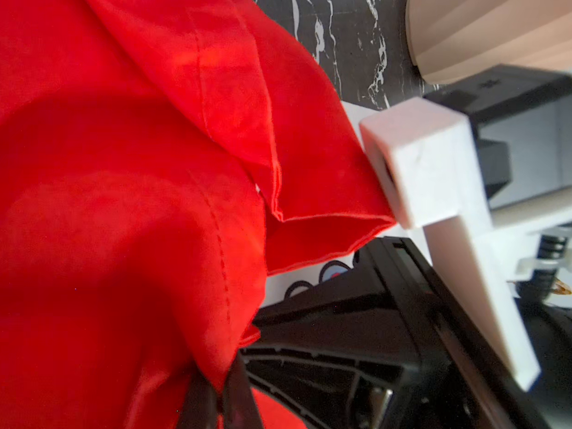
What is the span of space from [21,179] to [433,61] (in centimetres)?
36.8

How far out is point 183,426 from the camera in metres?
0.065

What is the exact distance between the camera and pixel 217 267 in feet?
0.283

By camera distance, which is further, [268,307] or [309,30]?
[309,30]

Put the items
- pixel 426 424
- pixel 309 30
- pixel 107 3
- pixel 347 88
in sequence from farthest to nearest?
pixel 347 88 > pixel 309 30 > pixel 426 424 > pixel 107 3

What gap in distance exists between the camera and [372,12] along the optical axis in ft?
0.909

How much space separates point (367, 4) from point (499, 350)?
257mm

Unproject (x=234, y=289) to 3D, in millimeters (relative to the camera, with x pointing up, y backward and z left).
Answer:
(-20, -89, 15)

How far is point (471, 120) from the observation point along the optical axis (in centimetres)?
9.0

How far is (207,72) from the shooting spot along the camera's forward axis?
0.091 meters

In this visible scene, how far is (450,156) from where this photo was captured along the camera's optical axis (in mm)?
92

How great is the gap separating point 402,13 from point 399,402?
13.21 inches

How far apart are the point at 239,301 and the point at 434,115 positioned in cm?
7.4

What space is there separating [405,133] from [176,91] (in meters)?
0.067

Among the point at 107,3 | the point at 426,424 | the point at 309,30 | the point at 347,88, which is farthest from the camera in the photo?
the point at 347,88

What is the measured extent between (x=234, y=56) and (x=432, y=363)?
120mm

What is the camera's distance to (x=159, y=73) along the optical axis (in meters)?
0.087

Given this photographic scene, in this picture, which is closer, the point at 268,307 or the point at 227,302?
the point at 227,302

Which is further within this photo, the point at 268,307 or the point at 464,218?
the point at 268,307

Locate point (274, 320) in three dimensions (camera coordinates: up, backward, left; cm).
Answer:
(-4.4, -14.5, 0.7)

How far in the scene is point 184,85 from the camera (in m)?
0.089

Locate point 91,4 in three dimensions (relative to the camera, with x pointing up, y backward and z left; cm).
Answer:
(6.0, -8.0, 5.9)

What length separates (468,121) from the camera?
90mm
